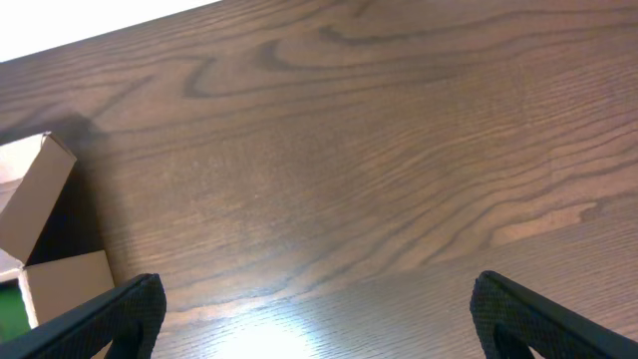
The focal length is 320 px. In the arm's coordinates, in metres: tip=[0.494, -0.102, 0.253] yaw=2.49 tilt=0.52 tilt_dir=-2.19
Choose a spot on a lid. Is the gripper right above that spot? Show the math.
Lid: at (36, 159)
Where the gripper would land: (322, 232)
Offset right in the image: about -0.275 m
Offset up in the image: about 0.072 m
Image right, in the arm's axes = (cos(yaw), sin(yaw)) = (cos(2.49), sin(2.49)) = (-0.795, 0.606)
Image up, in the arm's axes = (-sin(yaw), cos(yaw)) = (-0.606, -0.795)
Move = offset right * image right + offset up * image up = -0.275 * (-0.795, 0.606) + 0.072 * (-0.606, -0.795) = (0.175, -0.224) m
Target = tip + move = (0.494, -0.102) + (0.175, -0.224) = (0.669, -0.326) m
Length of the move = sqrt(0.175^2 + (-0.224)^2) = 0.284 m
Lined up (within 0.02 m)? 0.284 >= 0.02, so no
